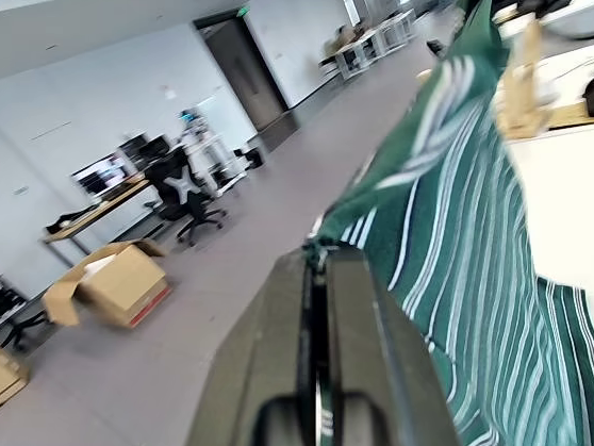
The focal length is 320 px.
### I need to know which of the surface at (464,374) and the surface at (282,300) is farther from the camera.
The surface at (464,374).

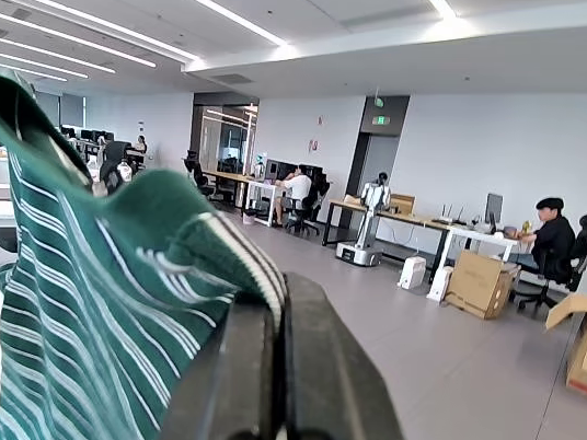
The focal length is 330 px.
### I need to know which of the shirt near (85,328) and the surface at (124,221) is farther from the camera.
The shirt near (85,328).

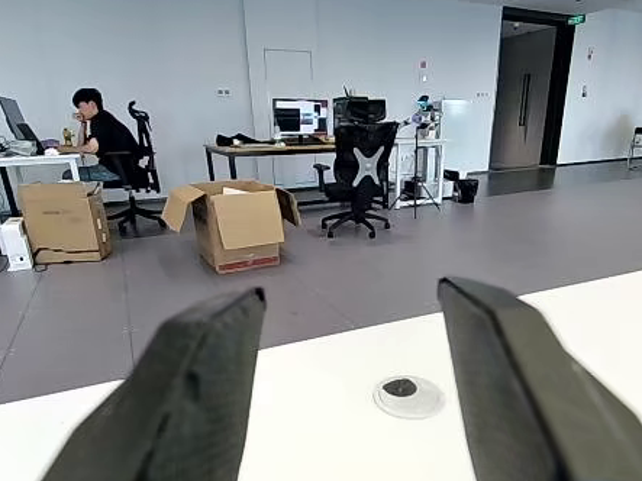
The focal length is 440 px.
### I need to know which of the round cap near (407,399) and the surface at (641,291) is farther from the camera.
The surface at (641,291).

